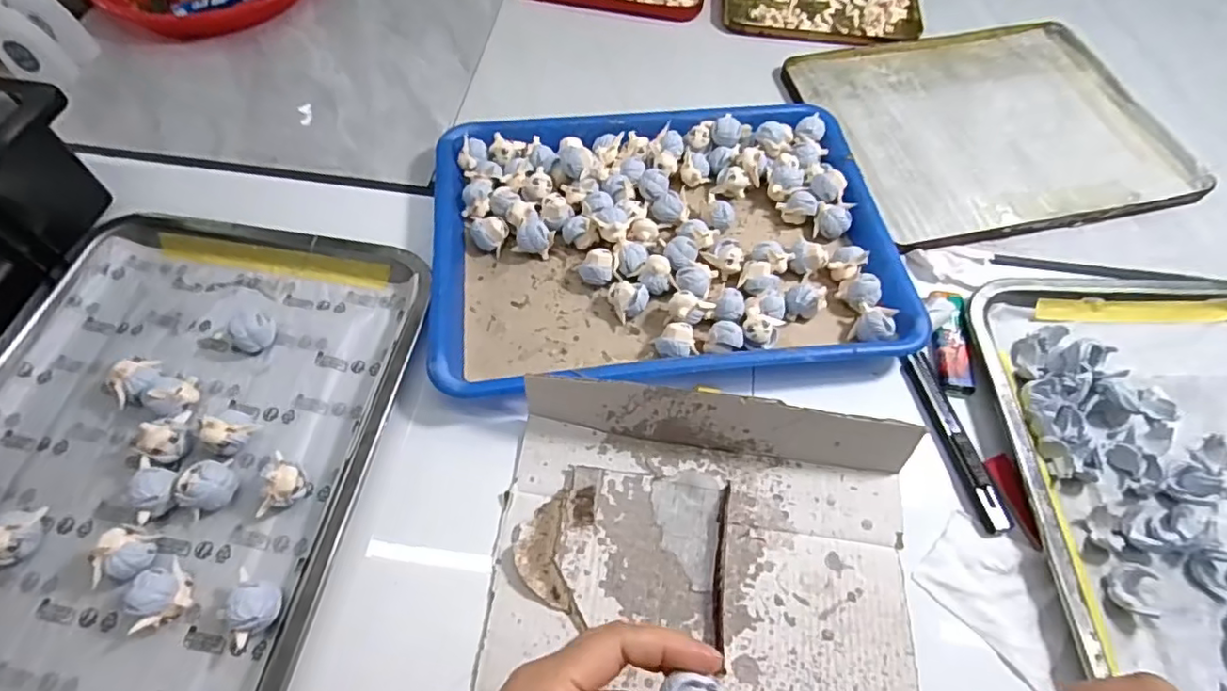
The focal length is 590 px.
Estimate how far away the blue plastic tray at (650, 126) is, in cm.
43.7
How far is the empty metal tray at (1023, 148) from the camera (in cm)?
52.6
